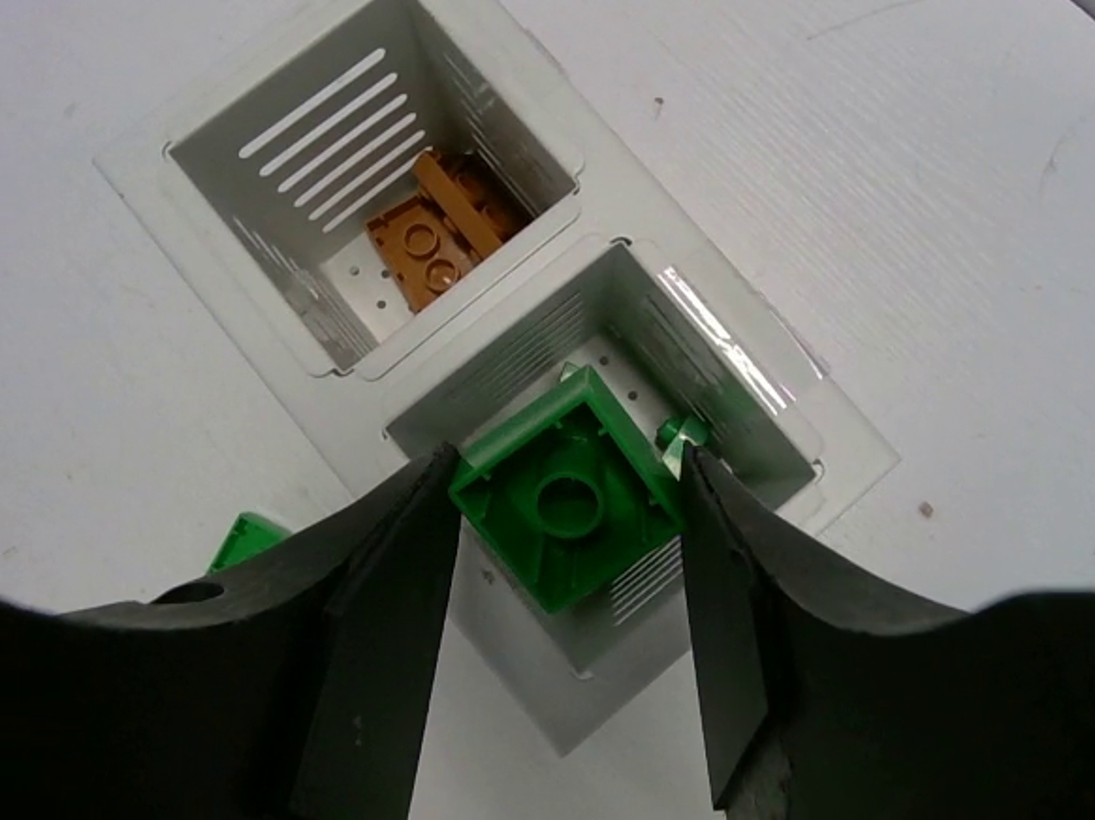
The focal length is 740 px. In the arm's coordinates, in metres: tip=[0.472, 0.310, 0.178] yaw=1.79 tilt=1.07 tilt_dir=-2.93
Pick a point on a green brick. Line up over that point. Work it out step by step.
Green brick: at (567, 499)
Where the gripper would land: (571, 461)
Gap right in the picture: about -0.001 m
Gap up in the picture: about -0.008 m
Picture right, in the arm's axes = (cos(yaw), sin(yaw)) = (cos(1.79), sin(1.79)) = (-0.217, 0.976)
Picture up, in the arm's axes = (-sin(yaw), cos(yaw)) = (-0.976, -0.217)
Move = gap right * picture right + gap up * picture up = -0.001 * (-0.217, 0.976) + (-0.008) * (-0.976, -0.217) = (0.008, 0.001) m
Goal = tip + move = (0.472, 0.310) + (0.008, 0.001) = (0.480, 0.311) m
Distance to move = sqrt(0.008^2 + 0.001^2) = 0.008 m
Lined up to begin with (within 0.02 m)? 0.008 < 0.02, so yes
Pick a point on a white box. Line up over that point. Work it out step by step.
White box: at (800, 394)
Where the gripper would land: (571, 461)
Gap right in the picture: about 0.054 m
Gap up in the picture: about 0.018 m
Picture right, in the arm's axes = (cos(yaw), sin(yaw)) = (cos(1.79), sin(1.79)) = (-0.217, 0.976)
Picture up, in the arm's axes = (-sin(yaw), cos(yaw)) = (-0.976, -0.217)
Move = gap right * picture right + gap up * picture up = 0.054 * (-0.217, 0.976) + 0.018 * (-0.976, -0.217) = (-0.029, 0.049) m
Goal = tip + move = (0.472, 0.310) + (-0.029, 0.049) = (0.443, 0.359) m
Distance to move = sqrt((-0.029)^2 + 0.049^2) = 0.057 m
Lined up to begin with (within 0.02 m)? 0.057 >= 0.02, so no
